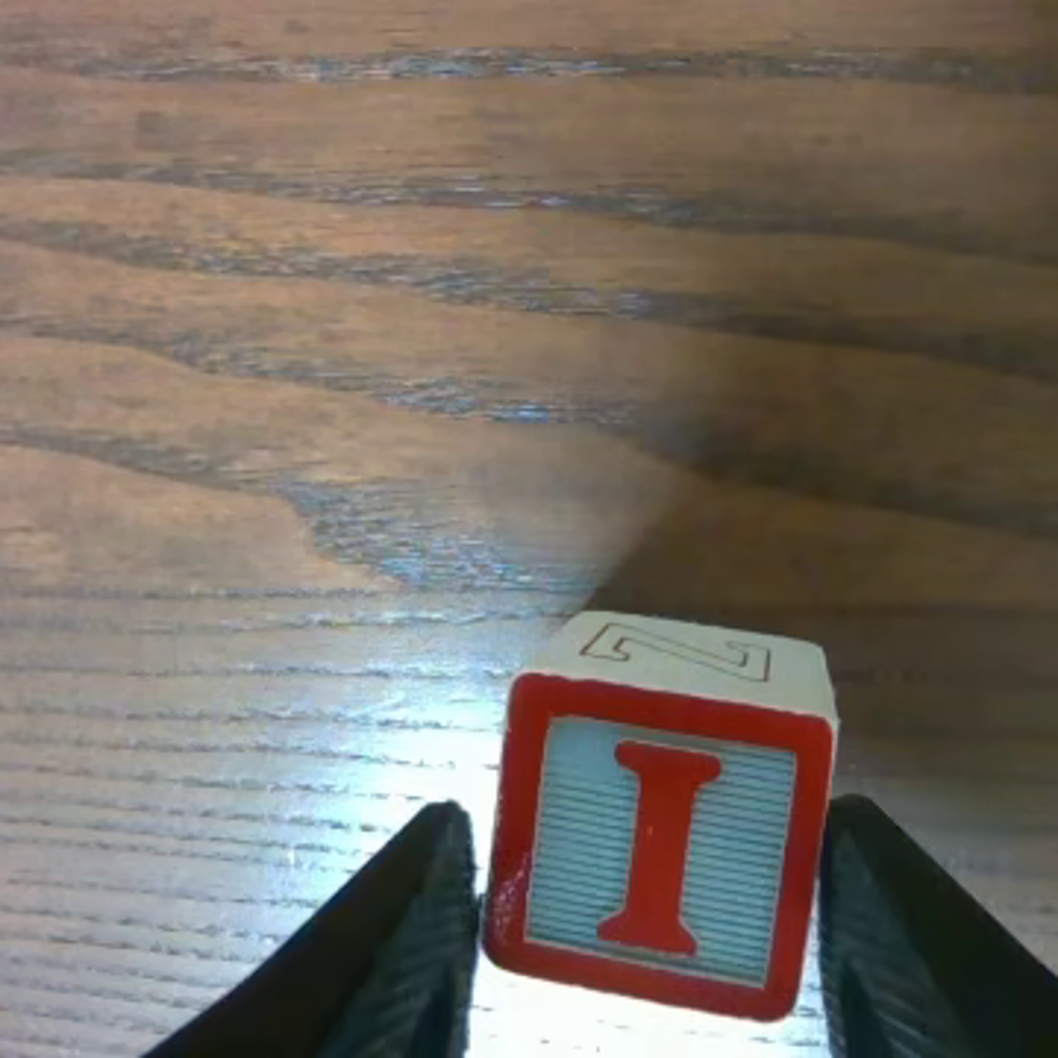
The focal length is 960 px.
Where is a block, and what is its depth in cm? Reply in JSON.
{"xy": [674, 721], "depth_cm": 8.2}
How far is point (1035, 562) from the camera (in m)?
0.108
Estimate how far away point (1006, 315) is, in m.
0.106
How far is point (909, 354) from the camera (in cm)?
10.8
